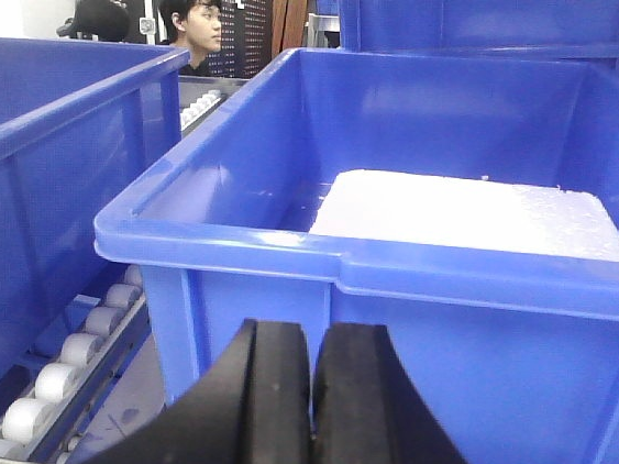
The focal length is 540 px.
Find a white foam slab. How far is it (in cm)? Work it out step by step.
Location: (474, 214)
Opposite edges: (324, 200), (616, 226)
Apparent span = sqrt((616 - 324)^2 + (226 - 200)^2) = 293 px
True span: about 23.8 cm
Distance = focal length * true span / apparent span = 540 * 23.8 / 293 = 43.9 cm
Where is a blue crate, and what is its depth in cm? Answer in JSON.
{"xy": [454, 297], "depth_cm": 20.7}
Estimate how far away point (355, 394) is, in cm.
9.1
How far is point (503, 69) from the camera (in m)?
0.61
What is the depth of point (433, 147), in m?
0.65
